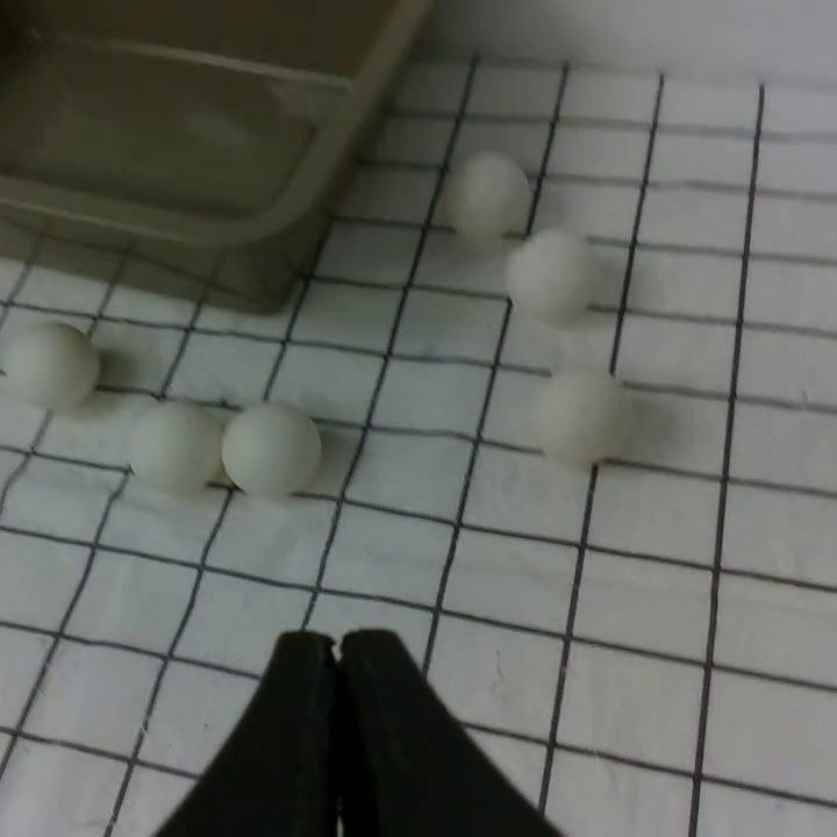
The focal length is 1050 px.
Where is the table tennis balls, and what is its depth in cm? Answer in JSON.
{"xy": [52, 366], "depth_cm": 45.3}
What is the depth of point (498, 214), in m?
0.49
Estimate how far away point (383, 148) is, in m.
0.55
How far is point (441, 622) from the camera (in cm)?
39.7
